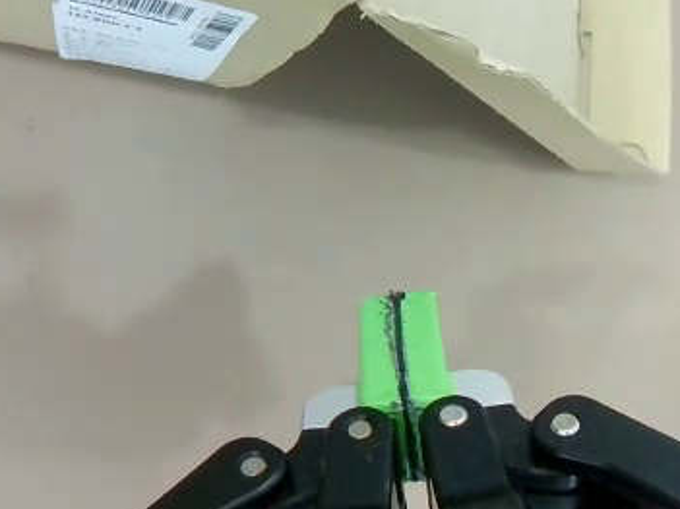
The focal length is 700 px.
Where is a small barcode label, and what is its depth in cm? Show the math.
Pixel: (155, 22)
Opposite edges: (53, 10), (229, 52)
Apparent span = sqrt((229 - 53)^2 + (52 - 10)^2) = 181 px
True span: about 5.2 cm
Depth = focal length * true span / apparent span = 700 * 5.2 / 181 = 20.1 cm
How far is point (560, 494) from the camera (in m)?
0.094
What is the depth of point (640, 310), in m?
0.341
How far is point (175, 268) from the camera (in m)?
0.258
